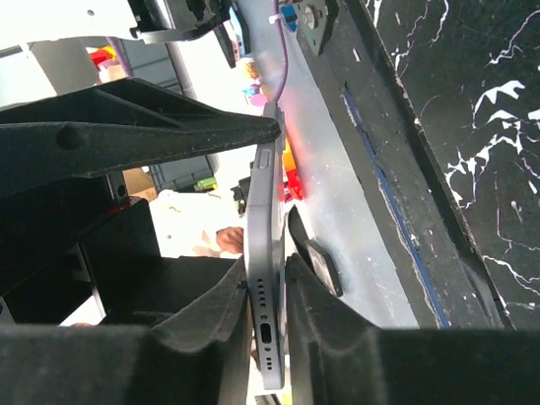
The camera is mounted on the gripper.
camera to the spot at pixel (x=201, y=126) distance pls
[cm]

15.5

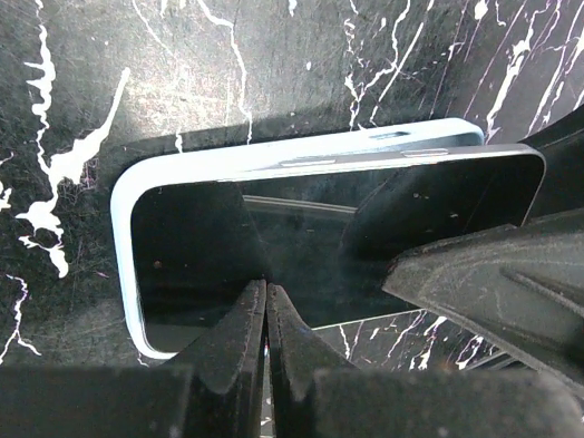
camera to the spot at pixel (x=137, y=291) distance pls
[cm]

12.8

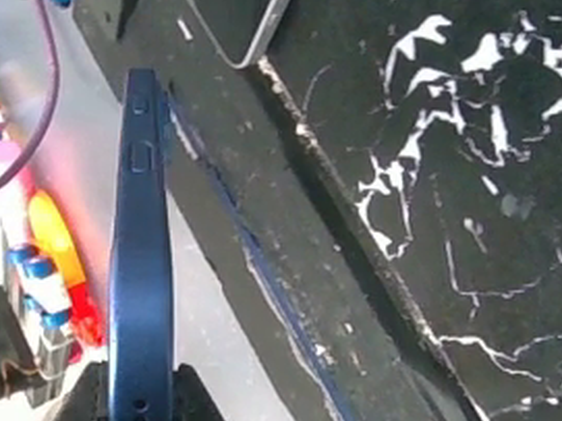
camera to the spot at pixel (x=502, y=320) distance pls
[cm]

25.1

